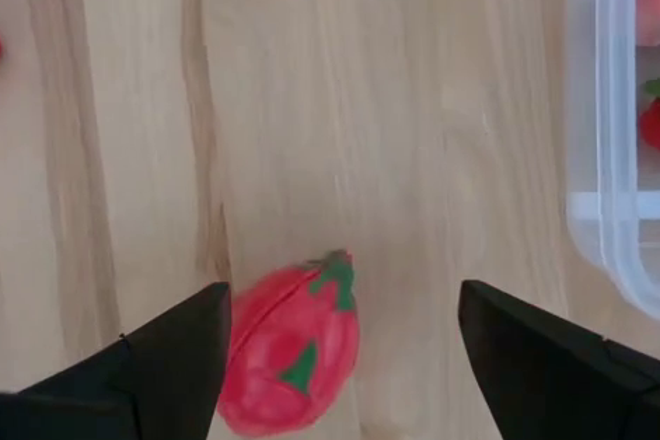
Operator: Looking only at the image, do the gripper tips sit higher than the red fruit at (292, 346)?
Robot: yes
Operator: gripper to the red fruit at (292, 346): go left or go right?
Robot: left
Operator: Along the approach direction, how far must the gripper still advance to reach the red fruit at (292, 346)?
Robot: 1.0 inches
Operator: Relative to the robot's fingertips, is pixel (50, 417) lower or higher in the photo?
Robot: lower
